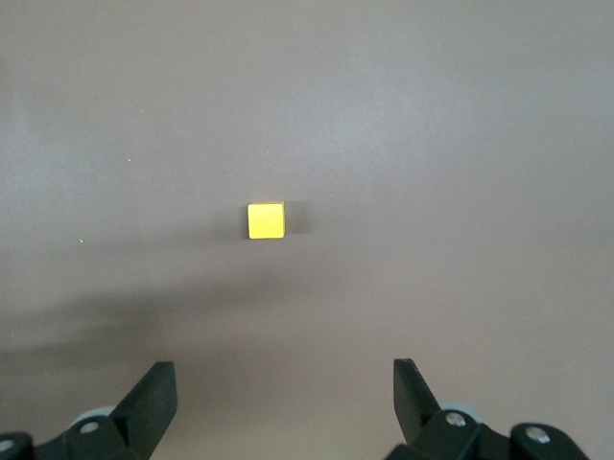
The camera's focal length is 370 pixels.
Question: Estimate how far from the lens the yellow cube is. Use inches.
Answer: around 21.2 inches

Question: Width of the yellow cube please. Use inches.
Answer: around 2.0 inches

